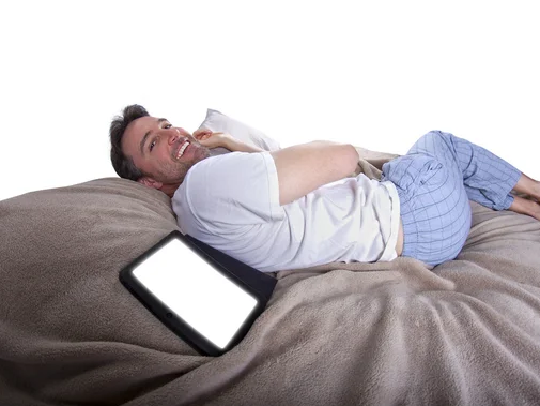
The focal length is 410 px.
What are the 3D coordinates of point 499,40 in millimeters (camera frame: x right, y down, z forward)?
(938, -663, 1672)

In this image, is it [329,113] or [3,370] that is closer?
[3,370]

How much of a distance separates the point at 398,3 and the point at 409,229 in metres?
1.06

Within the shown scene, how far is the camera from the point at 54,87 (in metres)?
1.45

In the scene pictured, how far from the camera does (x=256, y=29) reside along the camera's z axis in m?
1.70

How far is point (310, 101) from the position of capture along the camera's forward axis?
6.11 feet

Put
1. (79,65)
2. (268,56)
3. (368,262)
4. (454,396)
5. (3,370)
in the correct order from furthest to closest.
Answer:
(268,56), (79,65), (368,262), (3,370), (454,396)

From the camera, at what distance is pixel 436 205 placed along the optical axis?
1.12 meters

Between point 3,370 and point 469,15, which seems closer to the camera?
point 3,370

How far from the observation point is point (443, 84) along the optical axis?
1785mm

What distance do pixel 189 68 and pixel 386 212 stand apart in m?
1.07

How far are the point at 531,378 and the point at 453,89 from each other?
1.39 meters

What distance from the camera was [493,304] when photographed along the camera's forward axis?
0.89m

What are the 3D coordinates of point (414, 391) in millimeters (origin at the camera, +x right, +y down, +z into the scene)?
(242, 316, 681)

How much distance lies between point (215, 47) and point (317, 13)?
0.44 meters

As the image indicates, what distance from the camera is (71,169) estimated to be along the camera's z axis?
61.6 inches

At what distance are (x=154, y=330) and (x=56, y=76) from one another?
112 cm

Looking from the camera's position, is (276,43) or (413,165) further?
(276,43)

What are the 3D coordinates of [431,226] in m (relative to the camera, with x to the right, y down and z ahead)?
(0.44, 0.06, 1.12)

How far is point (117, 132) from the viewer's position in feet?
4.48

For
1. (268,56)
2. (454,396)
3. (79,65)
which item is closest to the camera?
(454,396)

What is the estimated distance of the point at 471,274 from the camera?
3.30 feet

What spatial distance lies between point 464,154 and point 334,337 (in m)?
0.84
